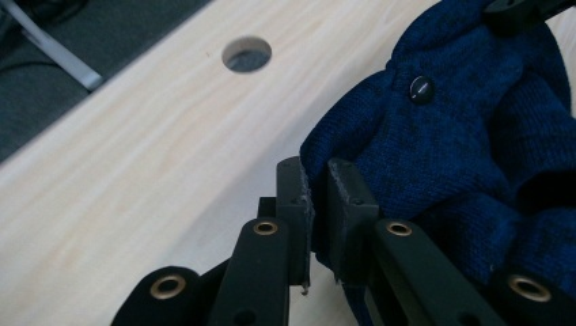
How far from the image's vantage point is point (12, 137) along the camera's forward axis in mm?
1118

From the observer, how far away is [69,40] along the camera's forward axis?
1363mm

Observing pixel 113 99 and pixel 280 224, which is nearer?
pixel 280 224

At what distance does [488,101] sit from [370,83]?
5.9cm

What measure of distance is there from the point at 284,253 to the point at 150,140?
233 mm

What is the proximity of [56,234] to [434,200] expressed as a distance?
265 millimetres

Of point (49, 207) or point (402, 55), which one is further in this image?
point (49, 207)

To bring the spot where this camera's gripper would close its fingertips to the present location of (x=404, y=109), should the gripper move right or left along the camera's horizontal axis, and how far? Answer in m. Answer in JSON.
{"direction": "right", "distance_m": 0.033}

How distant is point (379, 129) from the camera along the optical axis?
10.4cm

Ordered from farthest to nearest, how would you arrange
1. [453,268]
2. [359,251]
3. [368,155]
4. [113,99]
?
[113,99], [368,155], [359,251], [453,268]

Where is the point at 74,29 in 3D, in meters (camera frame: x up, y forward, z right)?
(0.638, 1.391, -1.018)

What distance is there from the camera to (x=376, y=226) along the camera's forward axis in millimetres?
72

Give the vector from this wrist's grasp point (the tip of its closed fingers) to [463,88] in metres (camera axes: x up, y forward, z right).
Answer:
(0.038, 0.007, 0.063)

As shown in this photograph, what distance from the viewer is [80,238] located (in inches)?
8.82

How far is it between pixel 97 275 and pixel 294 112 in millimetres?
199

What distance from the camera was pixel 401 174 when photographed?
3.80 inches

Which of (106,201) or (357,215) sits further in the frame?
(106,201)

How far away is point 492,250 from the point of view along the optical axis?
8.2 centimetres

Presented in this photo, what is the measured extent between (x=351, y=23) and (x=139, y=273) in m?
0.303

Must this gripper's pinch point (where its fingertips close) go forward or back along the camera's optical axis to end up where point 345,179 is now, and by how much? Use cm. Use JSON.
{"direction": "back", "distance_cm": 2.7}

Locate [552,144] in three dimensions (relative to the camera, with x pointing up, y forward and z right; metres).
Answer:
(0.007, 0.109, 0.098)

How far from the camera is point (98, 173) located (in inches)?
9.72

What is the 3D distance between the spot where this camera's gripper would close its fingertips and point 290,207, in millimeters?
37

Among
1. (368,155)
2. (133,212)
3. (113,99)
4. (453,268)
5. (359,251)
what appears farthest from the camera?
(113,99)

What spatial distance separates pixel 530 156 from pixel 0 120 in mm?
1618

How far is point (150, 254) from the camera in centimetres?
21.7

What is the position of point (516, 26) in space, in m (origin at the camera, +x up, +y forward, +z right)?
(0.062, 0.133, 0.104)
